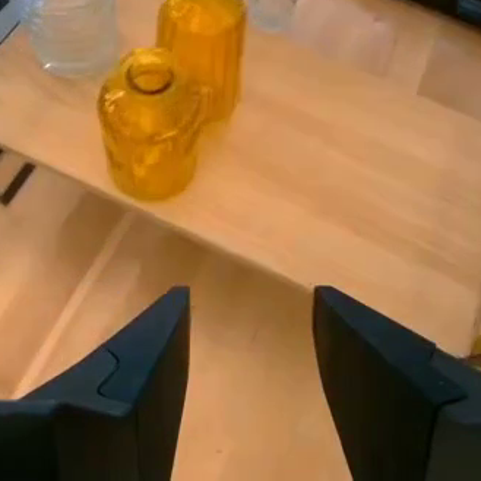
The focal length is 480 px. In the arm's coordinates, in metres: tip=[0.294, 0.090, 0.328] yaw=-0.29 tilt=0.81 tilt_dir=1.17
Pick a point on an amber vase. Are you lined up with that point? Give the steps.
Amber vase: pixel (203, 12)
Going straight down, the gripper lands at: (178, 415)
Error right in the picture ≈ -0.001 m
Error up in the picture ≈ 0.204 m
Picture right, in the arm's axes = (cos(yaw), sin(yaw)) = (cos(-0.29), sin(-0.29)) = (0.958, -0.286)
Picture up, in the arm's axes = (-sin(yaw), cos(yaw)) = (0.286, 0.958)
Move = error right * picture right + error up * picture up = -0.001 * (0.958, -0.286) + 0.204 * (0.286, 0.958) = (0.057, 0.196) m
Goal = tip + move = (0.294, 0.090) + (0.057, 0.196) = (0.351, 0.286) m
Distance to move = sqrt(0.057^2 + 0.196^2) = 0.204 m
Lined up (within 0.02 m)? 0.204 >= 0.02, so no
